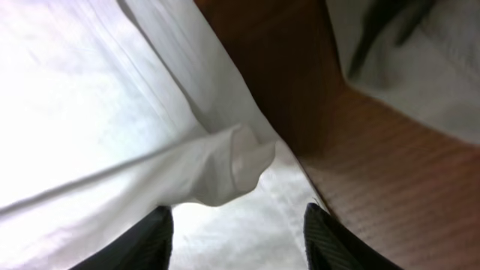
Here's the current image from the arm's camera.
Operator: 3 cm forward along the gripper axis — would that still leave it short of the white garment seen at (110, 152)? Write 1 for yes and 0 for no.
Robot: 1
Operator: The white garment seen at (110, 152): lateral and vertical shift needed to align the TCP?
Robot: 7.2 cm to the left and 0.5 cm up.
